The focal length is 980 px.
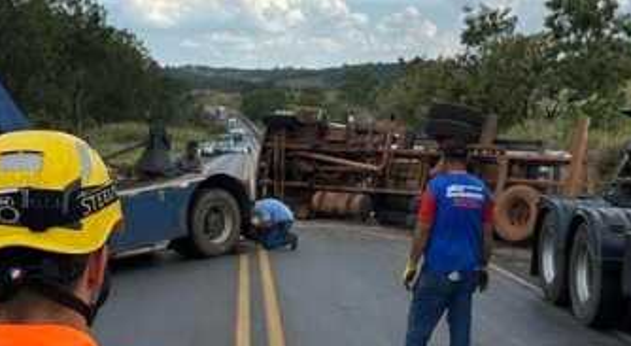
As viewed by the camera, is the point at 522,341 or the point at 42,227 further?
the point at 522,341

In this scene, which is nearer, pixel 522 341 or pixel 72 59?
pixel 522 341

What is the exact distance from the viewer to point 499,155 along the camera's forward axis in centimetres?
1722

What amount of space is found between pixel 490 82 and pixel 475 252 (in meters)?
31.1

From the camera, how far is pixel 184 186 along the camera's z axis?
14244 mm

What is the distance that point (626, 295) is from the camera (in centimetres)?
927

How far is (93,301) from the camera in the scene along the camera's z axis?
1.64 m

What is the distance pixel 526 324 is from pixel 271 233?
6.68 meters

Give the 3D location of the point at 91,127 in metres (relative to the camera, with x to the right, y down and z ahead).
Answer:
(-15.65, -3.13, 69.17)

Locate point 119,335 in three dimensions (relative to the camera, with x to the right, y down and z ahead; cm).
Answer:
(-179, 149, 892)

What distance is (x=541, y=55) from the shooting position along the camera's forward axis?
35.8 metres

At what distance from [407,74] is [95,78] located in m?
22.4

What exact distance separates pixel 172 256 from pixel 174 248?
0.37 m

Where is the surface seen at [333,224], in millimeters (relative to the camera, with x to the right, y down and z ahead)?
(365, 1041, 19883)

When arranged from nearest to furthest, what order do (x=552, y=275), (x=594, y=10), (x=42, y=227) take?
(x=42, y=227)
(x=552, y=275)
(x=594, y=10)

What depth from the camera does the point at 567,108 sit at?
1150 inches

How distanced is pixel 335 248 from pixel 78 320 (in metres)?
14.3

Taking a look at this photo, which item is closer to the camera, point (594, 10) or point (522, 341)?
point (522, 341)

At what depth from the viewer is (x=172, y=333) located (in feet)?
29.4

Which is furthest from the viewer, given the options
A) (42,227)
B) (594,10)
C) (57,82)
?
(57,82)

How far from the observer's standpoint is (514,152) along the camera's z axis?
1765cm

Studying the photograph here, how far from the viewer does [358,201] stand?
794 inches

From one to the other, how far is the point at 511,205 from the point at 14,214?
15777 millimetres
